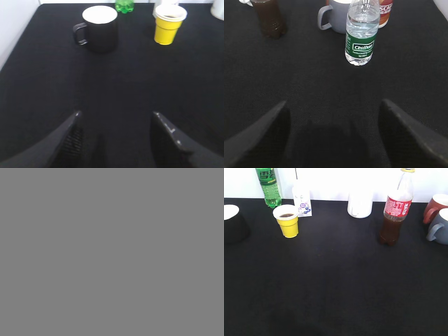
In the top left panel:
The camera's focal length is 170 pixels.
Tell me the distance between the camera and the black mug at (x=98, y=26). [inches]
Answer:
It's 14.8 inches away.
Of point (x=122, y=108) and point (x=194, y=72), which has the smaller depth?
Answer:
The nearer one is point (x=122, y=108).
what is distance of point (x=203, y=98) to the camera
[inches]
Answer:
That's 13.3 inches.
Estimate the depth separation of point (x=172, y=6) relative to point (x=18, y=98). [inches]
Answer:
Point (x=172, y=6) is 3.9 inches farther back.
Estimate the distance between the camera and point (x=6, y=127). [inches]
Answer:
Estimated at 11.5 inches.
